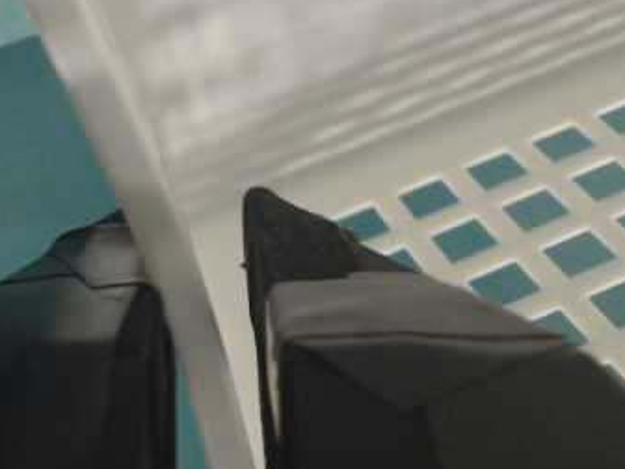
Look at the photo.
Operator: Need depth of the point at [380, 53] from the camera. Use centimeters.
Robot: 25.3 cm.
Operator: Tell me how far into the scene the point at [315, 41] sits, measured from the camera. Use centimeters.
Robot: 24.6 cm.
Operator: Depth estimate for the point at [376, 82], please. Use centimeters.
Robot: 25.6 cm.
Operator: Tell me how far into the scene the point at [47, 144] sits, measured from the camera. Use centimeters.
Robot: 24.9 cm.
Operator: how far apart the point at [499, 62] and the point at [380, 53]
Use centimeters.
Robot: 2.9 cm.
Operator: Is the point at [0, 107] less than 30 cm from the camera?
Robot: Yes.
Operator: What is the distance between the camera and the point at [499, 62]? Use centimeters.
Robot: 26.4 cm.
